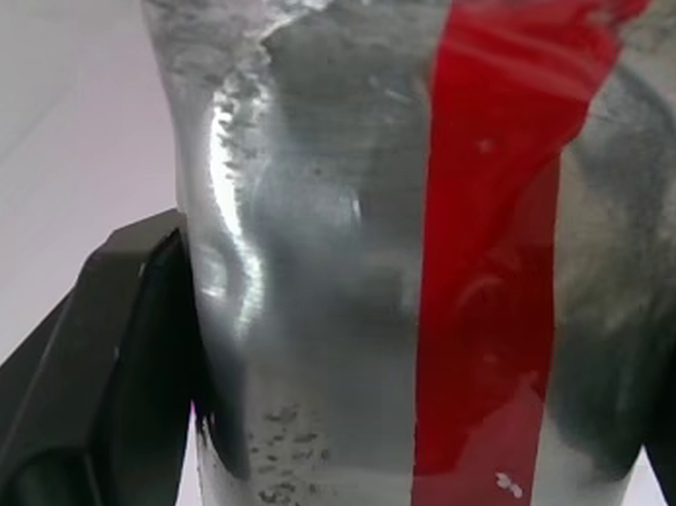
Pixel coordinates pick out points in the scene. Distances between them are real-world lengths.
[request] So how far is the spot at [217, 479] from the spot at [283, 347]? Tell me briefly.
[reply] Around 25 millimetres, point to point.
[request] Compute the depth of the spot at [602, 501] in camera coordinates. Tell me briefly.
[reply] About 84 millimetres from the camera.
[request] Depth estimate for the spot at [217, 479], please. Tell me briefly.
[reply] 86 millimetres or so.
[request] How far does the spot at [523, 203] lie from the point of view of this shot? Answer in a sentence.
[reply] It's 61 millimetres away.
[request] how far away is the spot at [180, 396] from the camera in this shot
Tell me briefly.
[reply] 83 millimetres or so.
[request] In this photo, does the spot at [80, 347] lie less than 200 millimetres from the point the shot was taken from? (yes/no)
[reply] yes
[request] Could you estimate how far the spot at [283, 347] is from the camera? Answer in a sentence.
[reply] Its depth is about 69 millimetres.
